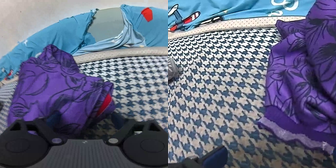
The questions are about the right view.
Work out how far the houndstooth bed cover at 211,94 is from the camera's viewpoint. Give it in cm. 28.7 cm or so.
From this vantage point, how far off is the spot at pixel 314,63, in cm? Approximately 18.2 cm.
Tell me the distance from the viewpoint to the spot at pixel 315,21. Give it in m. It's 0.204 m away.
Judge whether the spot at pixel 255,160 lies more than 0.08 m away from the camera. yes
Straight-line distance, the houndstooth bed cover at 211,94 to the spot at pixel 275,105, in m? My estimate is 0.129 m.
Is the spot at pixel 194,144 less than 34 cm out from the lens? yes
